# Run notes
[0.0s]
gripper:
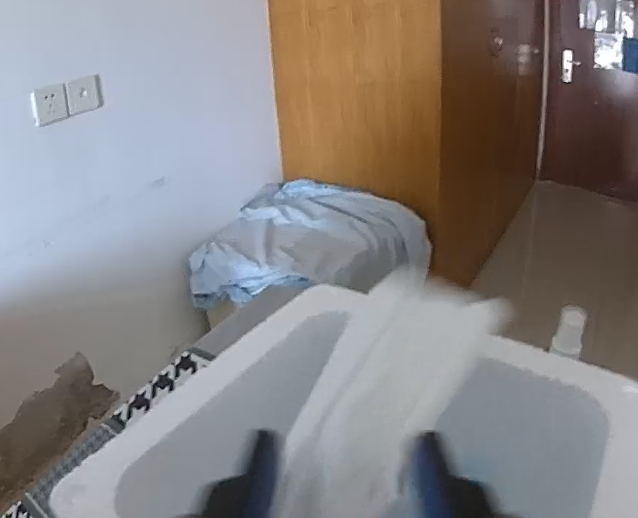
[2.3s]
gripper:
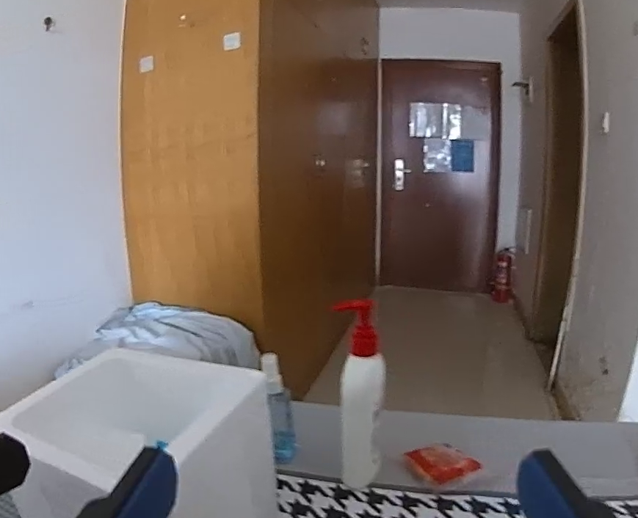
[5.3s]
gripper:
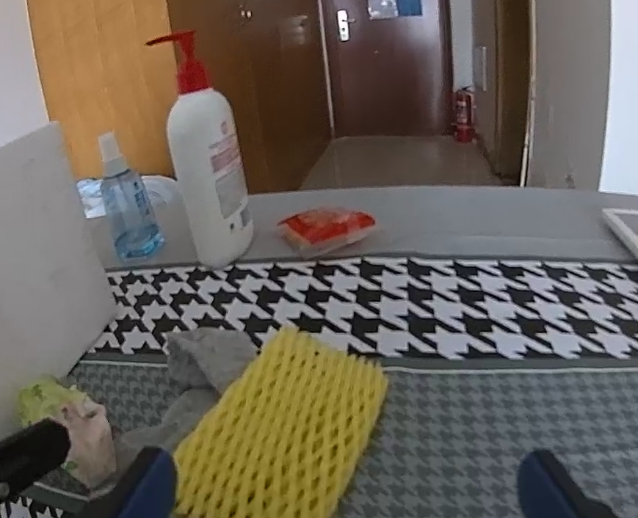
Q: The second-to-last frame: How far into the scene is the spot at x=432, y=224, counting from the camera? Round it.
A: It's 384 cm away.
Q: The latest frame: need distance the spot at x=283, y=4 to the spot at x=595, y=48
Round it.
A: ~193 cm
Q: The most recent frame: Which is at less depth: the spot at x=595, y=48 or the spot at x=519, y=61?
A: The spot at x=595, y=48, it seems.
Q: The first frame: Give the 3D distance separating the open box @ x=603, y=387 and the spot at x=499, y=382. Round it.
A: Looks like 5 cm.
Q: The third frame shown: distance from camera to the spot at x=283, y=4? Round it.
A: Depth: 241 cm.
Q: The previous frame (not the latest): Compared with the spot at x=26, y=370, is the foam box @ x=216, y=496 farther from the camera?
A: No.
